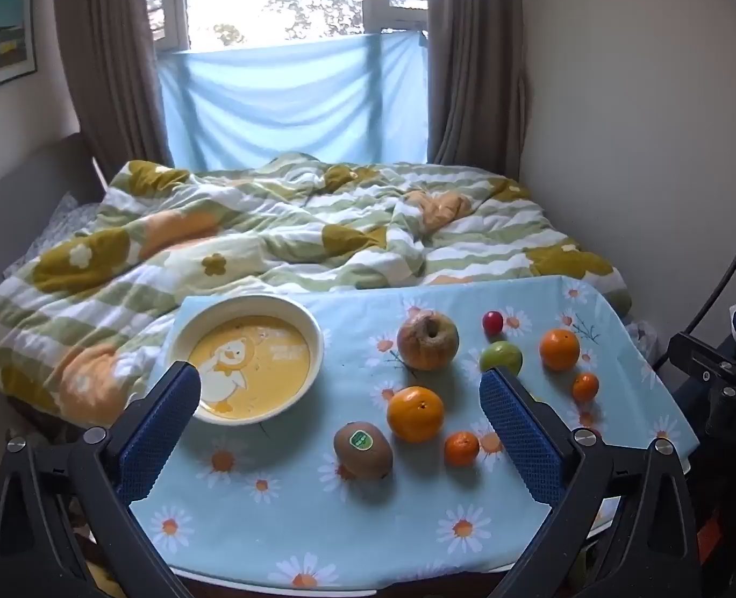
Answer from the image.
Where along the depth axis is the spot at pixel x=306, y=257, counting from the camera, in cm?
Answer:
approximately 85.7 centimetres
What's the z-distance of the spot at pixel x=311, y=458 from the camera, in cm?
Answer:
approximately 31.2 centimetres
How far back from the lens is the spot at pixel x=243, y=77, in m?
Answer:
approximately 1.210 metres
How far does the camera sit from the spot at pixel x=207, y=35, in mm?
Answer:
approximately 1051 millimetres
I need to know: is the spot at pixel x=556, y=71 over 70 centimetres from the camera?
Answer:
yes
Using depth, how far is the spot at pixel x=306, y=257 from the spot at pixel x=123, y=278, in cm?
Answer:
approximately 51.6 centimetres
